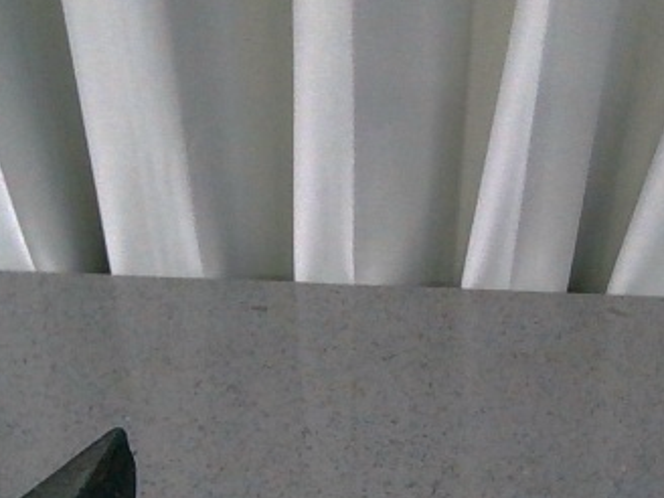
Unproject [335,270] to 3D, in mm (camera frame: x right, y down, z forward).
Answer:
(3, 17, 645)

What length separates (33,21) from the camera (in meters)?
0.59

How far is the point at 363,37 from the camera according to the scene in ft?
1.75

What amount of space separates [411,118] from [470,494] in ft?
0.90

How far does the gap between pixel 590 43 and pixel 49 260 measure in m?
0.45

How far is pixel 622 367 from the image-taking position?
0.55 m

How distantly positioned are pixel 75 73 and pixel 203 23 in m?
0.10

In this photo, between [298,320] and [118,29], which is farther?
[298,320]

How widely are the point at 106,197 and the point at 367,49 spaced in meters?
0.24

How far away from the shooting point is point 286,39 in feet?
1.93

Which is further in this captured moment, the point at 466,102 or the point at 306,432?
the point at 466,102

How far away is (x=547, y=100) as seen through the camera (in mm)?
544

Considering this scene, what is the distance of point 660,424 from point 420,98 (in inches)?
11.00

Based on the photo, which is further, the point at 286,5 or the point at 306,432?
the point at 286,5

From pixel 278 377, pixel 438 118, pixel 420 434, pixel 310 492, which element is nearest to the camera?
pixel 310 492

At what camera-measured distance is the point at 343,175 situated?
1.938ft

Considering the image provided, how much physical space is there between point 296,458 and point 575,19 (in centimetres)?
32.6

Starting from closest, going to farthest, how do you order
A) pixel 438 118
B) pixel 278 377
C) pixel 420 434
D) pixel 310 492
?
1. pixel 310 492
2. pixel 420 434
3. pixel 278 377
4. pixel 438 118

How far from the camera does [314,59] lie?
1.786 ft

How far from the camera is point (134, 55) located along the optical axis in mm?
561

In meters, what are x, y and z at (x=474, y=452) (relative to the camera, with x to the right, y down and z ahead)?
(0.087, 0.124, 0.482)

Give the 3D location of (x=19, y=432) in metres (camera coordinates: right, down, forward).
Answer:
(-0.192, 0.113, 0.505)

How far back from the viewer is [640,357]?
565 millimetres
